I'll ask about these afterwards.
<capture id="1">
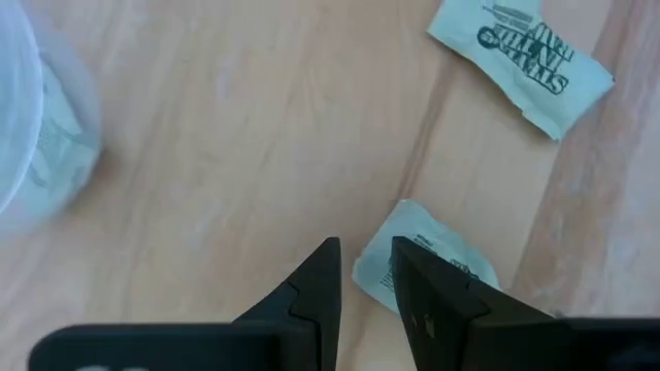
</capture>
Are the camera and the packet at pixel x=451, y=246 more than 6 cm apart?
yes
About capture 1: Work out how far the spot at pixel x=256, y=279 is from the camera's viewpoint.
The distance between the camera and the spot at pixel x=256, y=279 comes out to 11.1 cm.
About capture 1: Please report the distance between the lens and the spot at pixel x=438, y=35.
The spot at pixel x=438, y=35 is at a depth of 10.8 cm.
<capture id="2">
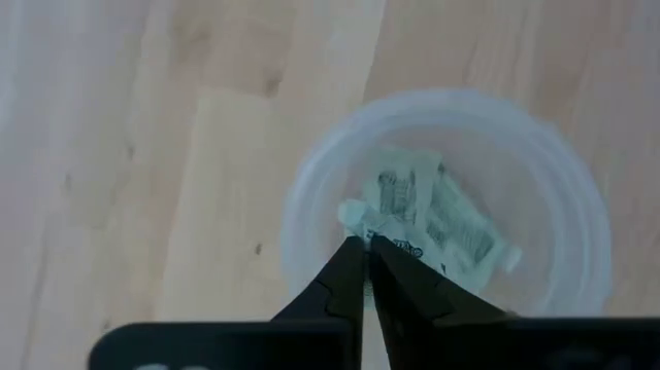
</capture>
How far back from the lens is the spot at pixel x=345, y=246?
Judging by eye, the spot at pixel x=345, y=246 is 9.5 cm from the camera.
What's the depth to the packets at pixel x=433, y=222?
In this image, the depth of the packets at pixel x=433, y=222 is roughly 14.6 cm.
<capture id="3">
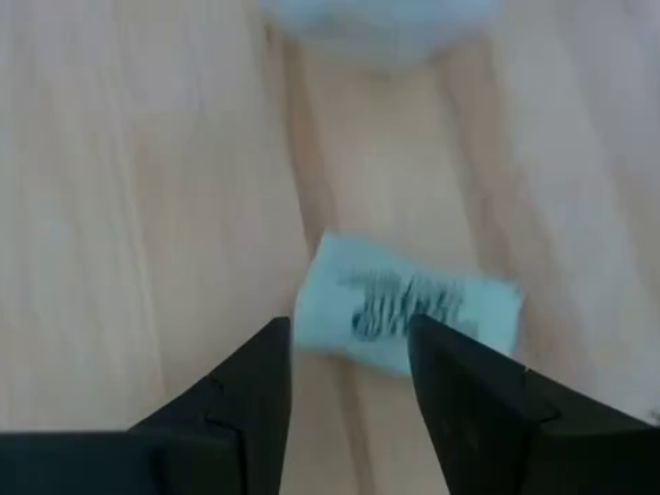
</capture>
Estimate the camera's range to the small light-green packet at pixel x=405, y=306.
The distance between the lens and the small light-green packet at pixel x=405, y=306 is 11.4 cm.
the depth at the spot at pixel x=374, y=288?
Measured from the camera, the spot at pixel x=374, y=288 is 11.5 cm away.
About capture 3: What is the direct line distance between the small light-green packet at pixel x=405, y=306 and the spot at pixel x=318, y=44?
Taking depth into account, the small light-green packet at pixel x=405, y=306 and the spot at pixel x=318, y=44 are 8.0 cm apart.
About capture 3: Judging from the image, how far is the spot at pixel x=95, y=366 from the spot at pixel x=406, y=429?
distance from the spot at pixel x=95, y=366 to the spot at pixel x=406, y=429 is roughly 8.0 cm
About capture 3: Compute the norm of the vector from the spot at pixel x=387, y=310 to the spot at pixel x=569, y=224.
The vector from the spot at pixel x=387, y=310 to the spot at pixel x=569, y=224 has a length of 5.7 cm.
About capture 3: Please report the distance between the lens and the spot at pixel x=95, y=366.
The spot at pixel x=95, y=366 appears at a camera distance of 11.0 cm.
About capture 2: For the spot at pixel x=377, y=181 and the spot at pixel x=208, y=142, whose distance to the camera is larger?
From the camera's viewpoint, the farther of the spot at pixel x=377, y=181 and the spot at pixel x=208, y=142 is the spot at pixel x=208, y=142.
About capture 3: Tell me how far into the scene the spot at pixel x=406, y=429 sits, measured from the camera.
Relative to the camera, the spot at pixel x=406, y=429 sits at a depth of 11.1 cm.
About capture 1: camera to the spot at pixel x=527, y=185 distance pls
The estimated depth of the spot at pixel x=527, y=185 from the camera is 10.8 cm.
